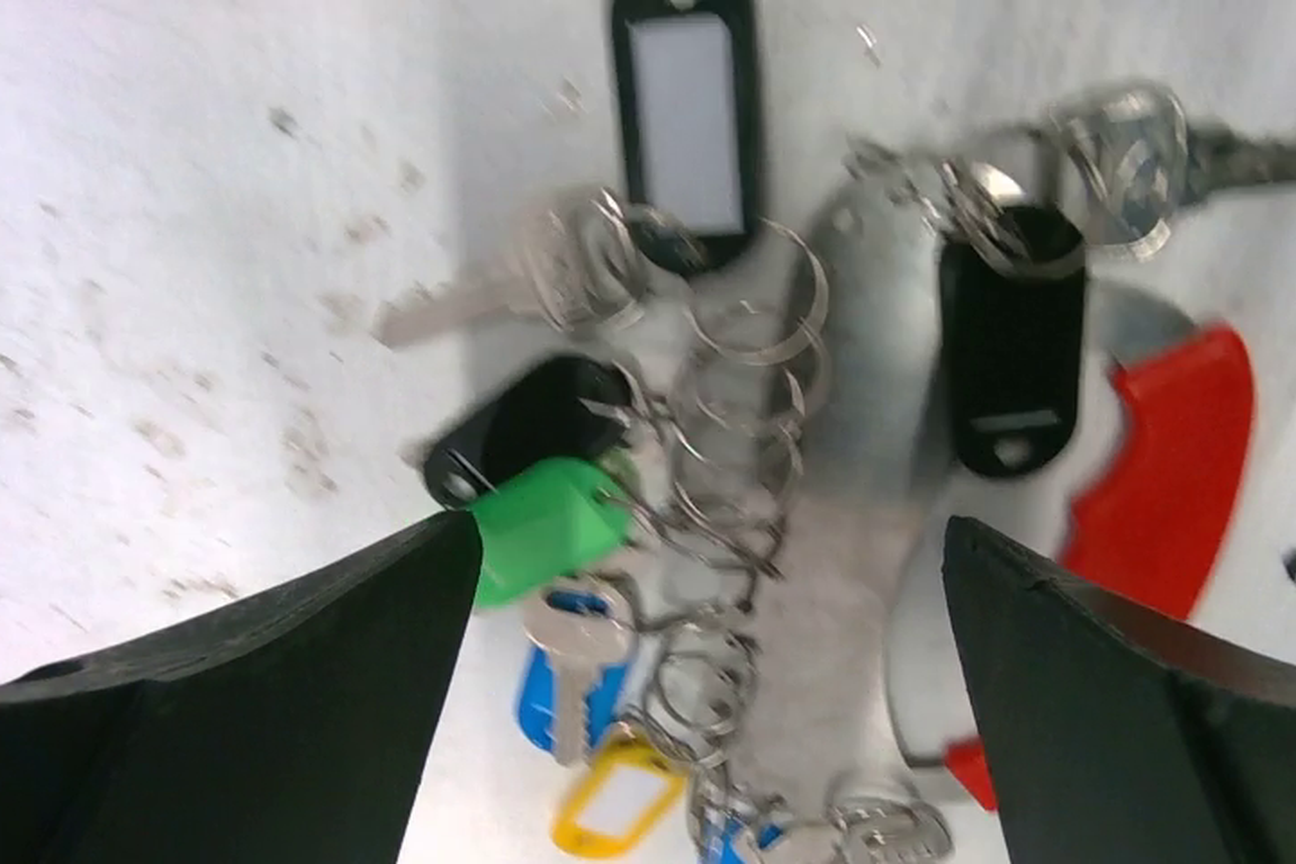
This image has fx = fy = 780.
Please give distance of the green key at column 551, row 521 from the yellow-tagged key at column 625, row 792.
The distance is about 0.085m.
Depth check: which is nearer the camera, the green key at column 551, row 521 or the yellow-tagged key at column 625, row 792?
The green key is nearer the lens.
Planning a pinch grasp on the green key at column 551, row 521: how wide is it?
Best guess: 0.021m.
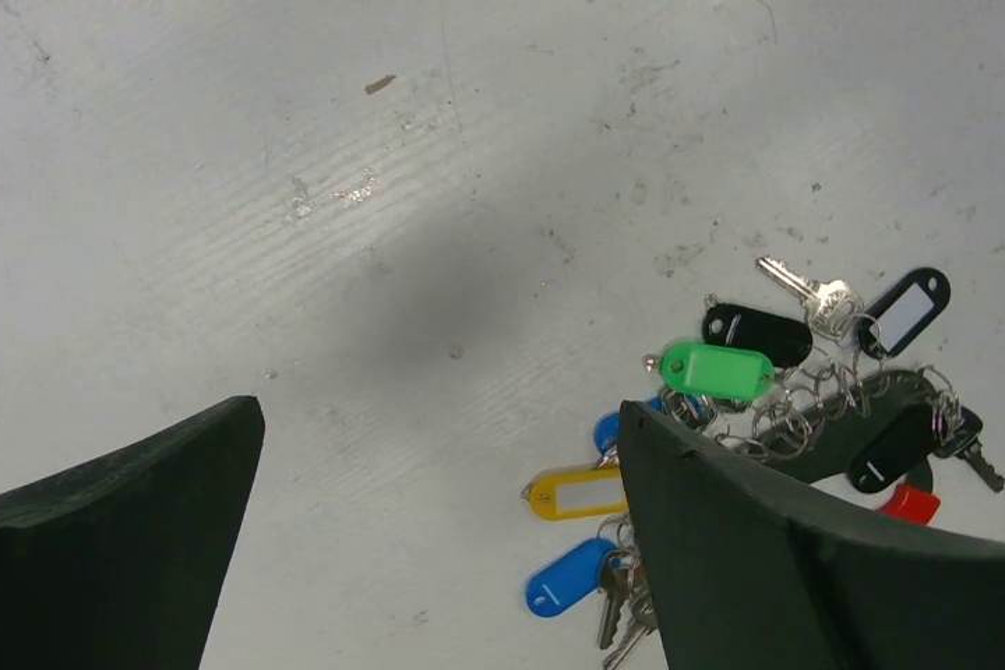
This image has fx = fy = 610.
Please give distance of the yellow-tagged key at column 571, row 492 from the green key at column 711, row 370.
The distance is about 0.080m.
